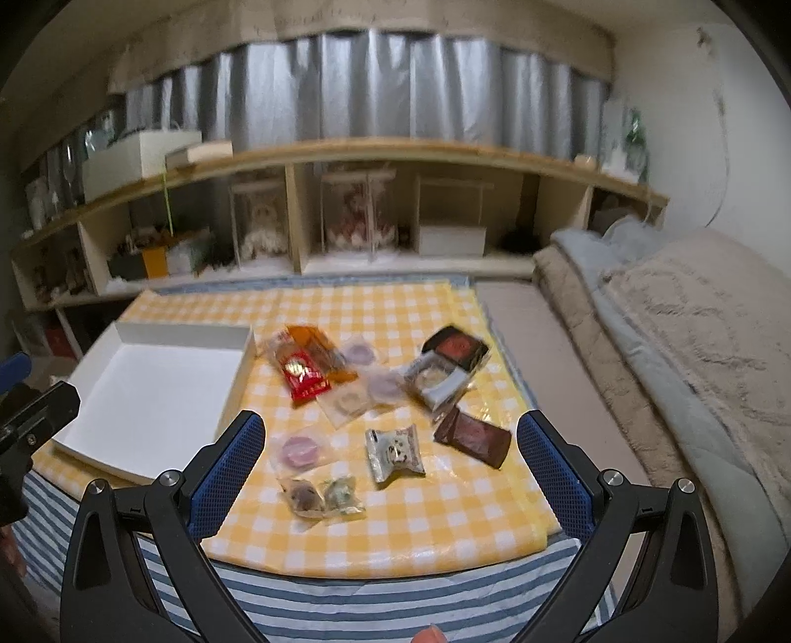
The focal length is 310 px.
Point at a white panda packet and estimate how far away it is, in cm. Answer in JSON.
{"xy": [396, 453], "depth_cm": 28.5}
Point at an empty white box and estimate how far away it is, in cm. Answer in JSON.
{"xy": [149, 396], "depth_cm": 32.9}
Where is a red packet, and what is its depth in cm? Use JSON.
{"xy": [304, 379], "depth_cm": 37.4}
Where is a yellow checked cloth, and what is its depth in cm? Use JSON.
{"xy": [396, 317], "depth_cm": 50.7}
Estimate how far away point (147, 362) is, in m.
0.379
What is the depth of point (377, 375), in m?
0.399
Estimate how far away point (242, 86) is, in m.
0.587
